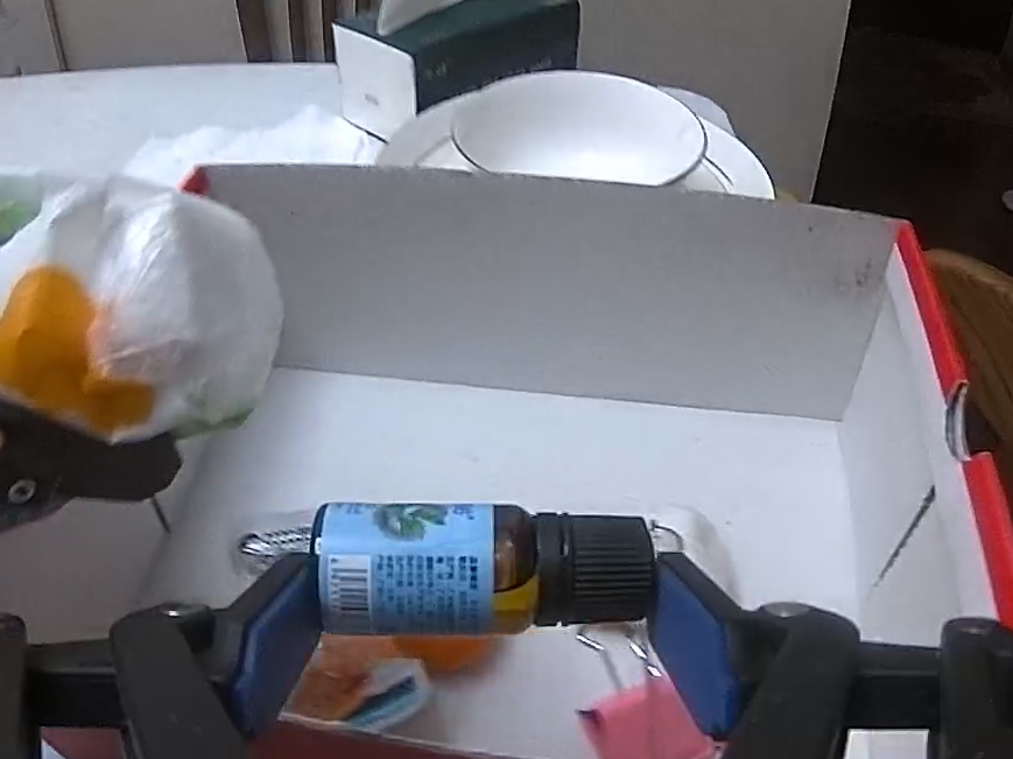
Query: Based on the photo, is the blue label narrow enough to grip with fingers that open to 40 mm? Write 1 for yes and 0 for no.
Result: 1
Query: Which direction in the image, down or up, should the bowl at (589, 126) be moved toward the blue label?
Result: down
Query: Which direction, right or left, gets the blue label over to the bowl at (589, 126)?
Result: right
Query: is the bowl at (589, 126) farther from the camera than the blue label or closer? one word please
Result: farther
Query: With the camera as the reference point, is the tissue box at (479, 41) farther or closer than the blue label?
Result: farther
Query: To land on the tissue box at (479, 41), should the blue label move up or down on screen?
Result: up
